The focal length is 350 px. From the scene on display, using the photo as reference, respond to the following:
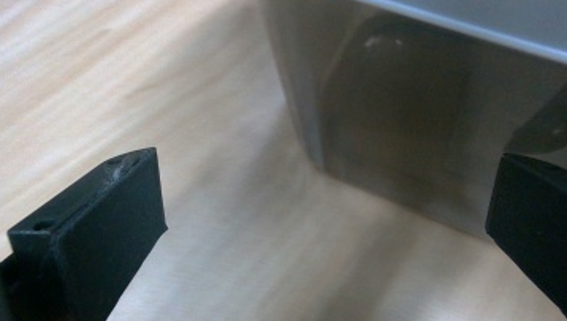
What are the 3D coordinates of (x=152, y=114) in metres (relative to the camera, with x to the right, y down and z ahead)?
(-0.073, -0.026, 0.194)

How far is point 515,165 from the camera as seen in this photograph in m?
0.08

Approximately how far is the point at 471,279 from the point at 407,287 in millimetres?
27

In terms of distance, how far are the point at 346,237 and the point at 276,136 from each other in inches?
2.47

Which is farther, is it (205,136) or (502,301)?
(205,136)

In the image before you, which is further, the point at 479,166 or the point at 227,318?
the point at 227,318

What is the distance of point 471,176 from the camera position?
109mm

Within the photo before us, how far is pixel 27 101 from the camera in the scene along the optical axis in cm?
20.5

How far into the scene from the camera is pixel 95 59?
8.52 inches

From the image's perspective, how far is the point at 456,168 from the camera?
110 mm

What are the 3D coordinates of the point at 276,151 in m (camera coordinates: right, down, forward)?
(-0.004, -0.005, 0.177)

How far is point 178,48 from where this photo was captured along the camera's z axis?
0.707 feet

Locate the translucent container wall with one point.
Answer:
(399, 105)

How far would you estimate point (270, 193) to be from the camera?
0.548 ft

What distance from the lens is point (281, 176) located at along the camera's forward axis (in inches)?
6.71

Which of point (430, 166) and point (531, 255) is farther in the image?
point (430, 166)

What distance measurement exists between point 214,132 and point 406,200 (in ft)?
0.34

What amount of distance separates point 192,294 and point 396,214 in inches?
3.82
